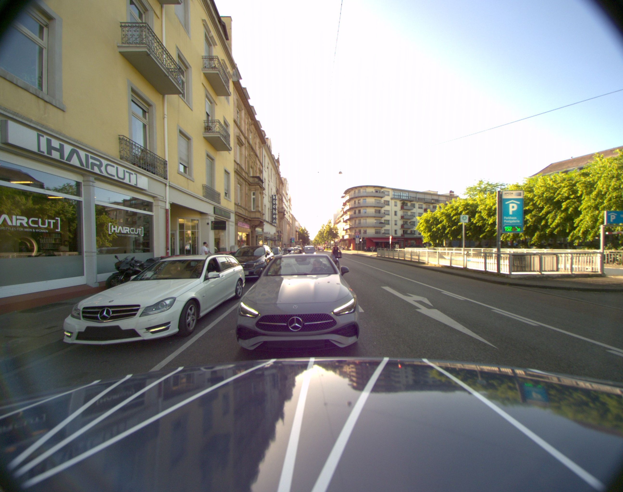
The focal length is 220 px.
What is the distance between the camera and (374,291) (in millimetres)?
7861

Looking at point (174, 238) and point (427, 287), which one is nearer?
point (427, 287)

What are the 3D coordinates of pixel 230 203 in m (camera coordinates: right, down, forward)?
(-6.81, -3.67, 18.04)

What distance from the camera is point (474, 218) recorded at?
25.8 metres

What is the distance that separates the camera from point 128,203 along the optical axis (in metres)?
10.0

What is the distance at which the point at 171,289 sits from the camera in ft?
14.0

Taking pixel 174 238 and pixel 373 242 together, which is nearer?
pixel 174 238

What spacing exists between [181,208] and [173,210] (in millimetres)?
453

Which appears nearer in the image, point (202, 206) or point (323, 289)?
point (323, 289)

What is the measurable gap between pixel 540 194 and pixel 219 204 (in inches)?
1042

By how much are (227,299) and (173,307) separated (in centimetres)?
219

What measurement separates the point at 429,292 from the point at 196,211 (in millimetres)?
12614

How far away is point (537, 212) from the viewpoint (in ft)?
62.7

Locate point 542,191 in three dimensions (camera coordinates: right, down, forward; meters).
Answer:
(19.73, -4.90, 18.78)

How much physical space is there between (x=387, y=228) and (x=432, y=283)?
56.7 m

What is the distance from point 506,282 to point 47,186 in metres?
17.3

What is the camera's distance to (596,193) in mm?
14619

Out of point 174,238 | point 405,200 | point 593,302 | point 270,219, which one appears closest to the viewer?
point 593,302

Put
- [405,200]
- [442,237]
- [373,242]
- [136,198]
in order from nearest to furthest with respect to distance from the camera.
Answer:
[136,198]
[442,237]
[373,242]
[405,200]

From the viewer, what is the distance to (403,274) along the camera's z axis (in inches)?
490

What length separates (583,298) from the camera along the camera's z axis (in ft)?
22.8

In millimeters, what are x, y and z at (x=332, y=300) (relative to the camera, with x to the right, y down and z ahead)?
(294, 787, 3320)

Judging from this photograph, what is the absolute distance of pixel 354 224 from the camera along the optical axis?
6148cm
